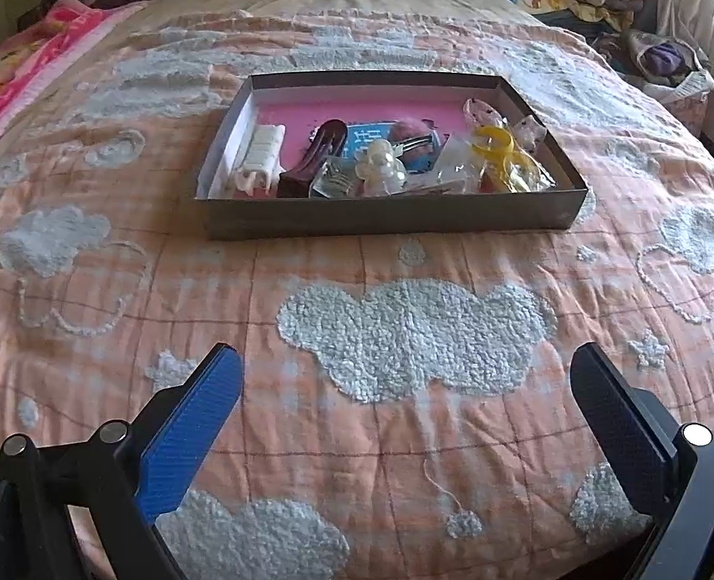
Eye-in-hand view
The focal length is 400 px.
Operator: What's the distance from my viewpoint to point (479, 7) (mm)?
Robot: 801 millimetres
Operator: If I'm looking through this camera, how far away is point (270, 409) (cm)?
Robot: 22.2 centimetres
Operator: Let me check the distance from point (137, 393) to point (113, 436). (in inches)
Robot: 6.9 inches
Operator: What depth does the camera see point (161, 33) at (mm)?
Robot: 585 millimetres
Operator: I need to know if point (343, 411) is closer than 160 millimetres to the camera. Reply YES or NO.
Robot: NO
